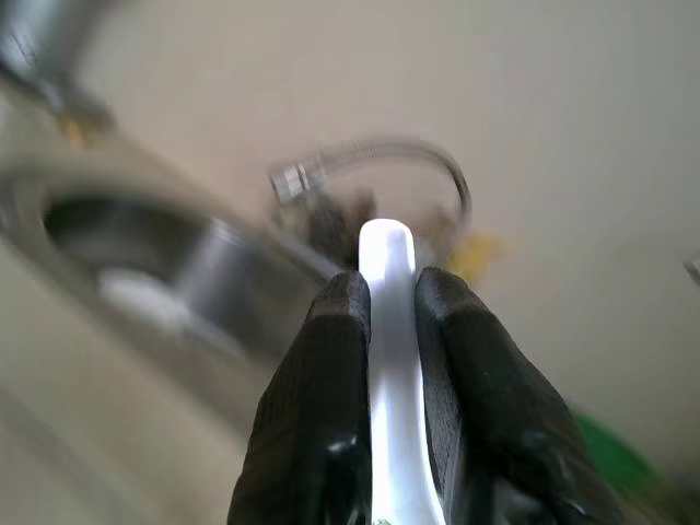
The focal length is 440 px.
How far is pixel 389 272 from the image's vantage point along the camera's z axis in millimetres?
111

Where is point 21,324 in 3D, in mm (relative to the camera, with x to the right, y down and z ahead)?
(-182, 39, 243)

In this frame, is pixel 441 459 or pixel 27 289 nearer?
pixel 441 459

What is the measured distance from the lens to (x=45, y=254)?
1.056 ft

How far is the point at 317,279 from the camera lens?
2.252ft

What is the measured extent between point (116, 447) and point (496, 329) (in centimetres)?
20.7

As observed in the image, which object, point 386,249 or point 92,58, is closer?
point 386,249

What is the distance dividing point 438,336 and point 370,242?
4.6cm

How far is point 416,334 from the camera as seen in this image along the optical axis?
0.336 feet

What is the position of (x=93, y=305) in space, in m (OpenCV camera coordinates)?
(-0.173, 0.034, 0.295)

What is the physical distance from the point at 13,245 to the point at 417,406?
33.0 centimetres

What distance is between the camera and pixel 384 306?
4.18 inches

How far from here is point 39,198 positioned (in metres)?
0.413

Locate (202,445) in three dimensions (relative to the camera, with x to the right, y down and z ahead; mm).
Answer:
(-81, 104, 239)

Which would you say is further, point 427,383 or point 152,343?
point 152,343

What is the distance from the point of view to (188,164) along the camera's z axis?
2.769 feet

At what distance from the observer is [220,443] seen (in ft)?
0.813

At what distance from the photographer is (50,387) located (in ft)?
0.708

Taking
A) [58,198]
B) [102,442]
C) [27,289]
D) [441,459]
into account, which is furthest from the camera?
[58,198]

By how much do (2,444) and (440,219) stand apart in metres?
0.558

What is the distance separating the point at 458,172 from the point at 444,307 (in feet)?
2.098

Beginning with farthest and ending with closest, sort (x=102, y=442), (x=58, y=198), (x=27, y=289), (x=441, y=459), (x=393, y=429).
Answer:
(x=58, y=198), (x=27, y=289), (x=102, y=442), (x=393, y=429), (x=441, y=459)

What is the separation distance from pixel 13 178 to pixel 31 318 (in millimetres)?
238
